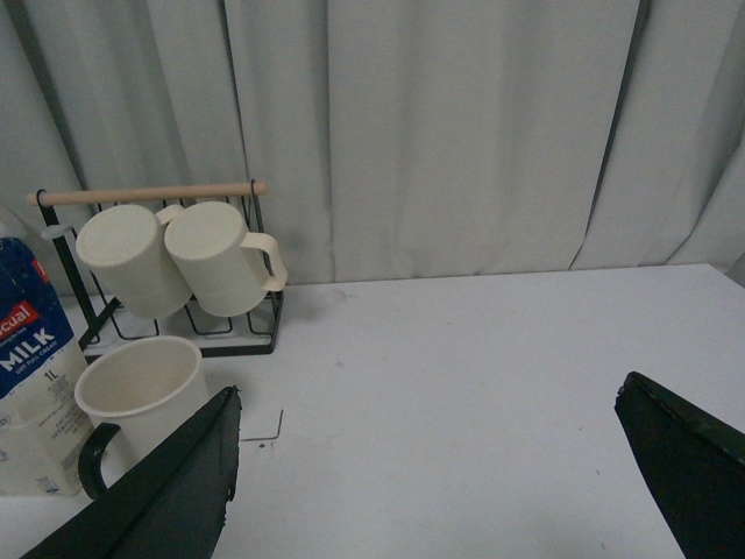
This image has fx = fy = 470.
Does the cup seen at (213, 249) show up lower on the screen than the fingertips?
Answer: No.
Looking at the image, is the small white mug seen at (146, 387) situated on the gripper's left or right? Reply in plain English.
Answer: Easy: left.
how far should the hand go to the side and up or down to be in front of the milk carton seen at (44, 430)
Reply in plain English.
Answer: Slide 10.0 inches left and 7.7 inches down.
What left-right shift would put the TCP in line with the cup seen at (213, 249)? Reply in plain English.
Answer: Close to 6.0 inches left.
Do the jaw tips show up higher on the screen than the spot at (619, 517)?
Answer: Yes.
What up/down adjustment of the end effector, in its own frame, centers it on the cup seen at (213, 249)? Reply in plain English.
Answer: The gripper's vertical error to the cup seen at (213, 249), expressed in its own frame, is 4.4 inches down.
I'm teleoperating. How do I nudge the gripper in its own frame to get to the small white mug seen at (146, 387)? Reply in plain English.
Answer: Go 8.5 inches left, 8.7 inches down and 9.4 inches forward.
